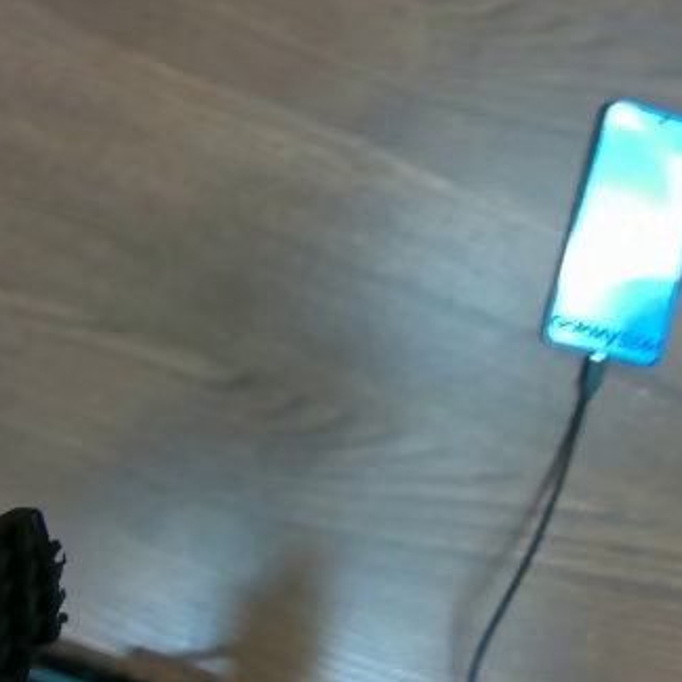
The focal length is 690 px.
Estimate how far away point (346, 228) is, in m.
0.426
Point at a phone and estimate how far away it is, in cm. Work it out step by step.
Pixel: (653, 148)
Endpoints: (599, 354), (663, 112)
Size in the image = sqrt((663 - 599)^2 + (354 - 112)^2) = 250 px
True size ≈ 15.6 cm
Distance from the camera = focal length * true size / size in the image = 690 * 15.6 / 250 = 43.1 cm
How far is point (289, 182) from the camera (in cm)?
42.3
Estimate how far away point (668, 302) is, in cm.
43.0
